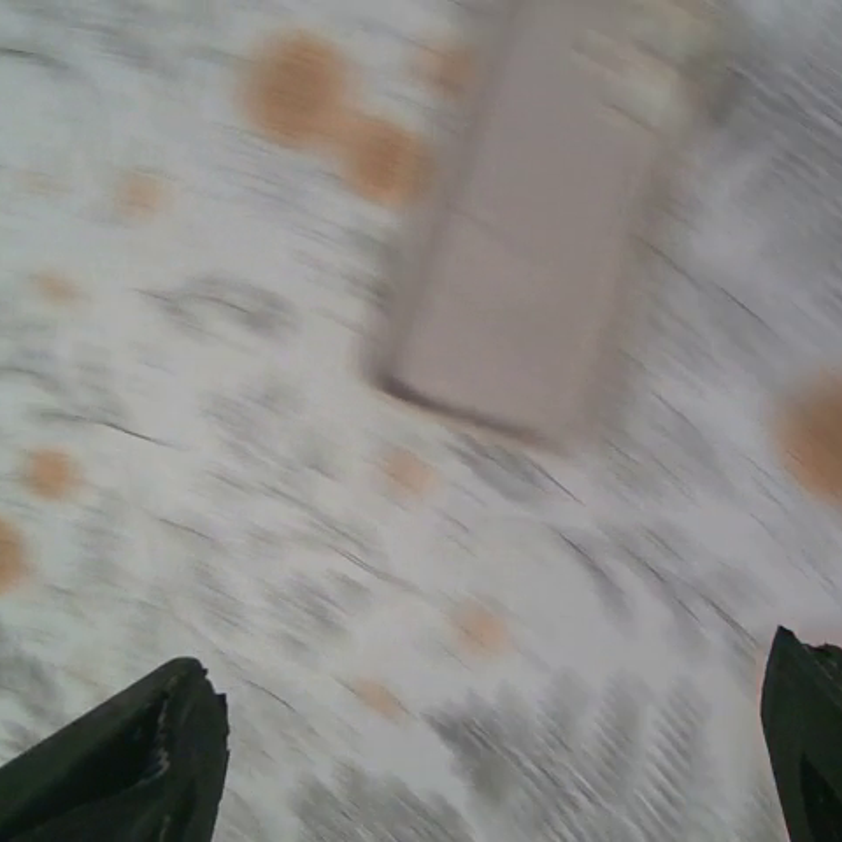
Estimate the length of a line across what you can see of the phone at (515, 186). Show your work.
Physical size ≈ 6.8 cm
Edge pixels: (447, 163), (643, 231)
Size in pixels = √((643 − 447)² + (231 − 163)²) = 207 px
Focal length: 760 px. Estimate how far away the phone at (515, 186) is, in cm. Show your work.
Depth = focal length × physical size ÷ size in pixels = 760 × 6.8 ÷ 207 = 25.0 cm
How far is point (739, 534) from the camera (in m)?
0.24
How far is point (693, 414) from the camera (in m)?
0.24
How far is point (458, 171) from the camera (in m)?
0.25
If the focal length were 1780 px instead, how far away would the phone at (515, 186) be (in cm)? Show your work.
Depth = focal length × physical size ÷ size in pixels = 1780 × 6.8 ÷ 207 = 58.5 cm
